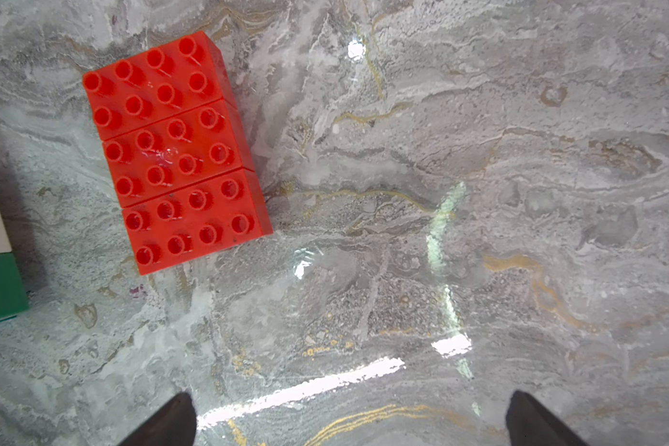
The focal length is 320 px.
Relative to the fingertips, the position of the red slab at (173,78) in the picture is higher.
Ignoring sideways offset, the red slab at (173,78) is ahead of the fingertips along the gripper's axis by 10.6 centimeters.
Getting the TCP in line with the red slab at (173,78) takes 8.6 centimeters to the left and 7.8 centimeters up.
